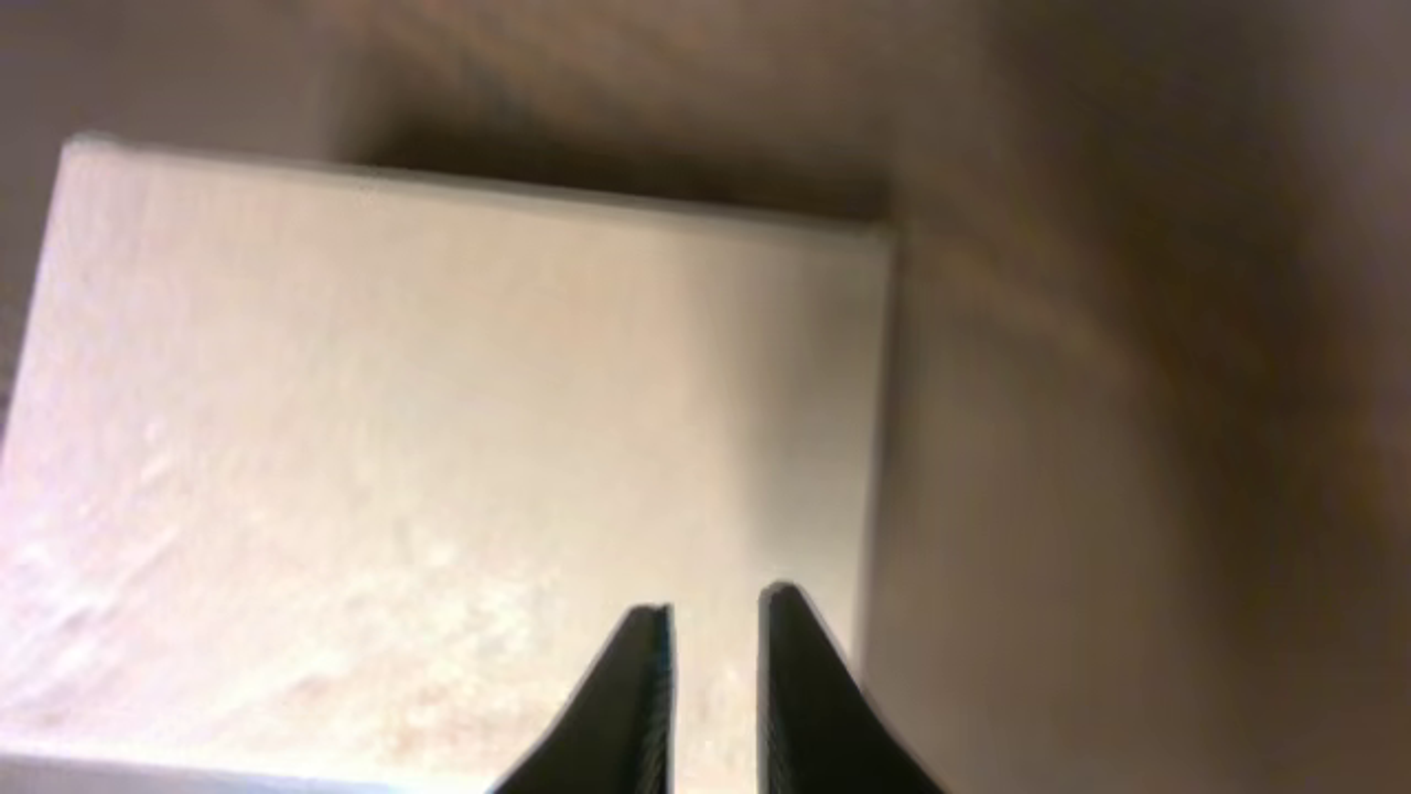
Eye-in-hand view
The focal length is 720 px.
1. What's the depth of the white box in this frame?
17.3 centimetres
